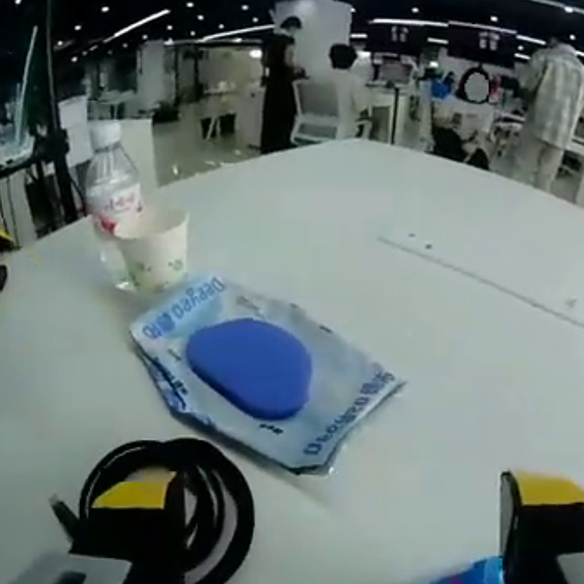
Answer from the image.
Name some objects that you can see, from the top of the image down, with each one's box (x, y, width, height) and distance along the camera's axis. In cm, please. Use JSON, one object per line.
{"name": "office chair", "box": [291, 80, 78, 66], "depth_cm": 260.6}
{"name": "clear plastic bottle", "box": [85, 121, 59, 168], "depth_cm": 28.7}
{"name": "paper cup", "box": [114, 208, 75, 85], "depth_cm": 28.1}
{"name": "blue white wipes package", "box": [130, 276, 274, 197], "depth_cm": 26.2}
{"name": "blue oval object", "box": [185, 319, 127, 102], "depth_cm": 26.6}

